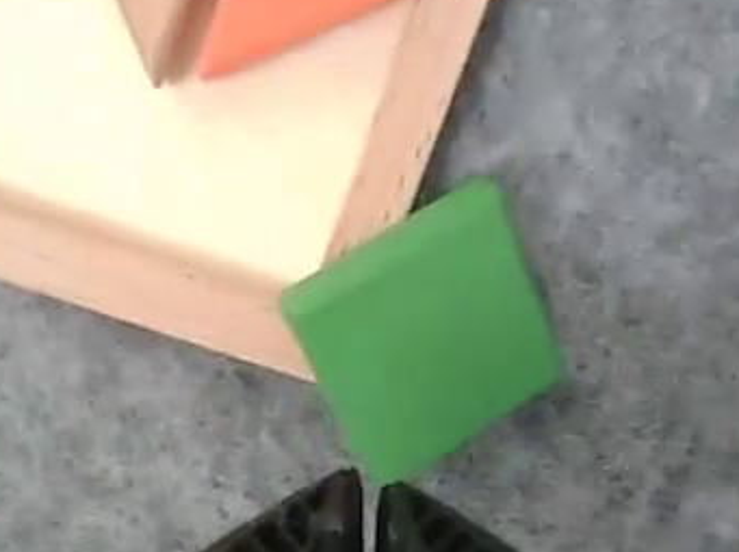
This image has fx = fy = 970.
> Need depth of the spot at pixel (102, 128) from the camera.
14.9 centimetres.
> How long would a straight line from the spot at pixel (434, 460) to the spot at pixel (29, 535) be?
6.7 centimetres.
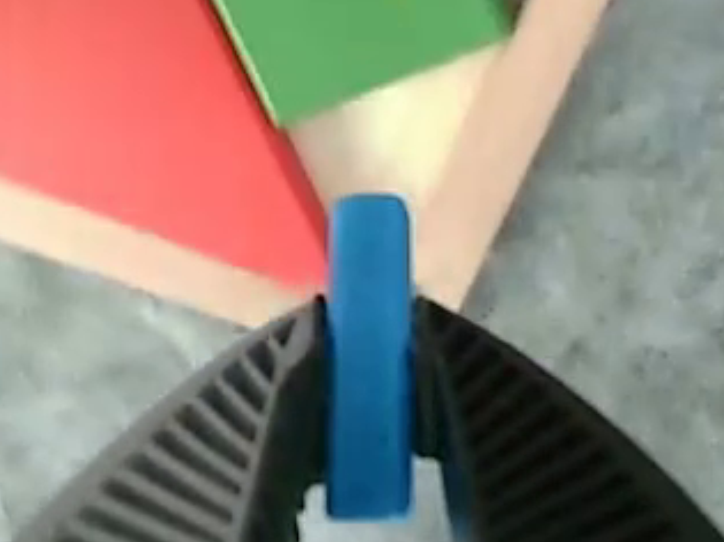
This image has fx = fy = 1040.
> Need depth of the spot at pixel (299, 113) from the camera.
13.8 centimetres.
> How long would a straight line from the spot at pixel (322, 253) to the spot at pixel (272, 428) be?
4.9 centimetres.
